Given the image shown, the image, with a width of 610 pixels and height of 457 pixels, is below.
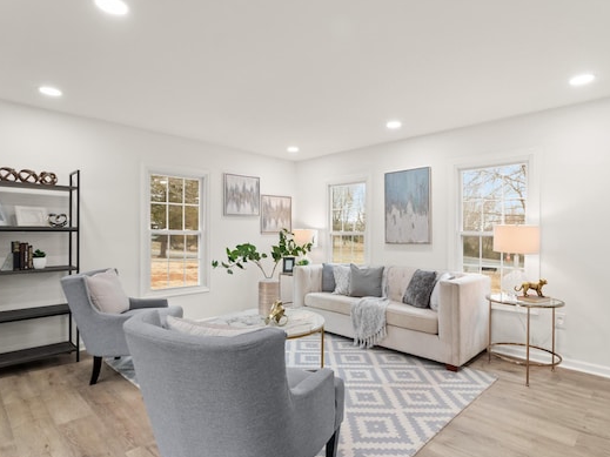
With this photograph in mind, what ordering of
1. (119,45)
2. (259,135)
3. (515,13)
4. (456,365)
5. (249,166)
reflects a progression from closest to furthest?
(515,13)
(119,45)
(456,365)
(259,135)
(249,166)

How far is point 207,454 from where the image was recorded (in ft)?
4.64

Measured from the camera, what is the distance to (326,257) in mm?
5711

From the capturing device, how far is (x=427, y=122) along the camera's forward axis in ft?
13.1

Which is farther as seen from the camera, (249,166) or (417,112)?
(249,166)

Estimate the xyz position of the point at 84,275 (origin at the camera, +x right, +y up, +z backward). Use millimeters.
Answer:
(-1887, -406, -3169)

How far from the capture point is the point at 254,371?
1.28 metres

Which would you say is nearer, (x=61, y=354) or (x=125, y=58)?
(x=125, y=58)

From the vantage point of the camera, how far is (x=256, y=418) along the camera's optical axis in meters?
1.33

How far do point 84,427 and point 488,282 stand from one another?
12.3 feet

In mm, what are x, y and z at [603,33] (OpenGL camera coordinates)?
(1857, 1211, -2175)

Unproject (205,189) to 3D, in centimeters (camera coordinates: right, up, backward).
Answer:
(-138, 53, -507)

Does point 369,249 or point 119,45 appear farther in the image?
point 369,249

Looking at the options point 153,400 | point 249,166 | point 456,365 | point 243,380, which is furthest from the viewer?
point 249,166

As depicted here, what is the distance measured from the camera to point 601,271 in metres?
3.15

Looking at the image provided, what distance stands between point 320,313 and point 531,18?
11.6ft

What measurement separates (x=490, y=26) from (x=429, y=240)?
266cm

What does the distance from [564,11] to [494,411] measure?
8.57ft

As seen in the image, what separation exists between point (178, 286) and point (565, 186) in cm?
461

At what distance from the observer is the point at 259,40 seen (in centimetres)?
241

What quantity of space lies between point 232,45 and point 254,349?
6.83 ft

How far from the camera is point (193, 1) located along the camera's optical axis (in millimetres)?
2021

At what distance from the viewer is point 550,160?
11.4 feet
